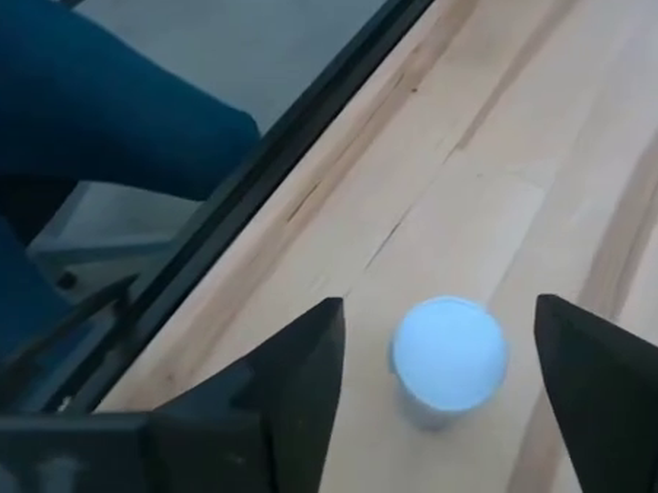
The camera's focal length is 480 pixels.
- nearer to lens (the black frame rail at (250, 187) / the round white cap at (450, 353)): The round white cap
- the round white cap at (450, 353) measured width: 26 millimetres
